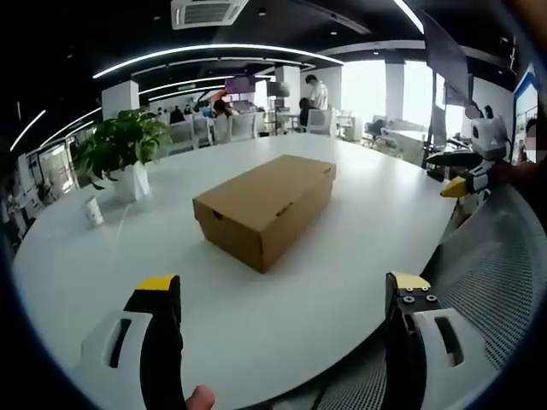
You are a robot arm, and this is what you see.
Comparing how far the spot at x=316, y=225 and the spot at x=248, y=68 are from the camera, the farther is the spot at x=248, y=68.
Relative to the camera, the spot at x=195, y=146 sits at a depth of 2.26 m.
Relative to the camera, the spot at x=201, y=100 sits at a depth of 5.12 m.
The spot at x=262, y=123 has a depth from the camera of 4.57 m.
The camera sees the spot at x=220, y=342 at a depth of 0.17 m.
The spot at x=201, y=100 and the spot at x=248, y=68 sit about 2.00 m from each other.
